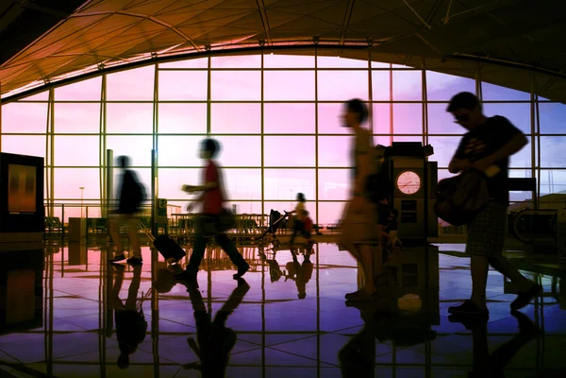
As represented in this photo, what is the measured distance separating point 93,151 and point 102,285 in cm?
2072

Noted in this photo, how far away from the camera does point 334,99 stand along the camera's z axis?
24062mm

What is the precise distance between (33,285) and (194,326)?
2896mm

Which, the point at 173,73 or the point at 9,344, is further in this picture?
the point at 173,73

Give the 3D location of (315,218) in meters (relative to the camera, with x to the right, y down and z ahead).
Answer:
(1.52, 1.39, 23.58)

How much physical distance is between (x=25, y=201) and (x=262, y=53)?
15.3 m

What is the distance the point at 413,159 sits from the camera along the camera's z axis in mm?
13422

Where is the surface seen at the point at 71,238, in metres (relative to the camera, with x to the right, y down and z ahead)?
(-6.97, 1.63, 16.66)

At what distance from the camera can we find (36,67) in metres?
23.0

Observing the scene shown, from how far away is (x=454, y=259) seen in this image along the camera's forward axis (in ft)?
30.2

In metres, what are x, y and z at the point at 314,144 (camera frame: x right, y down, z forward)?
(1.48, -2.10, 23.66)

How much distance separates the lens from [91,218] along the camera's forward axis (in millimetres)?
20578

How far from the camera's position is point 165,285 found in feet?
17.4

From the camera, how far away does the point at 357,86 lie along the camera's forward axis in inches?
965

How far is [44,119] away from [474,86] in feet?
70.7

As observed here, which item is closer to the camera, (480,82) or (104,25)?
(104,25)

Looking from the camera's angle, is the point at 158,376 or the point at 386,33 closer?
the point at 158,376

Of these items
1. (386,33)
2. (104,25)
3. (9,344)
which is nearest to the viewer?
(9,344)

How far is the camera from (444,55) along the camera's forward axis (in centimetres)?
1509

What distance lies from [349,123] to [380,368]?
7.93 ft

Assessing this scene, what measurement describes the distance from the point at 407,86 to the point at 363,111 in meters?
21.4

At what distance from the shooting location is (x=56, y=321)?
3.34 metres

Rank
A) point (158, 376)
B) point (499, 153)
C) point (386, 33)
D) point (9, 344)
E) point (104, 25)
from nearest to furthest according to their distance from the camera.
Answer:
point (158, 376), point (9, 344), point (499, 153), point (104, 25), point (386, 33)
